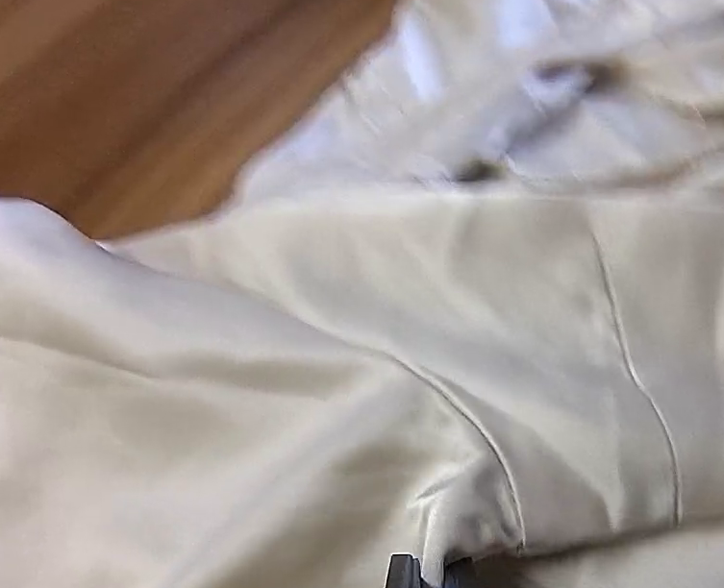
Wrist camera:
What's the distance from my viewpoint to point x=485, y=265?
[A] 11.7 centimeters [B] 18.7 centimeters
[B] 18.7 centimeters
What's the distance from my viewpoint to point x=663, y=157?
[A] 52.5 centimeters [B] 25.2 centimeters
[B] 25.2 centimeters
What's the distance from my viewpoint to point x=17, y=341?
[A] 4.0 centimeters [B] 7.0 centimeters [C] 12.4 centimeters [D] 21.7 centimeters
[D] 21.7 centimeters
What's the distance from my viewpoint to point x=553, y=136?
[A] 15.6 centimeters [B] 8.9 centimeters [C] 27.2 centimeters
[C] 27.2 centimeters
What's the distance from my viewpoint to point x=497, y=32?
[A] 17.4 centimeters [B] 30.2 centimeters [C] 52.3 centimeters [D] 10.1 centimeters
[B] 30.2 centimeters
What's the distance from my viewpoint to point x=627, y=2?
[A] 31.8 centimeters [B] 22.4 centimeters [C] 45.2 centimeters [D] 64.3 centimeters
[A] 31.8 centimeters
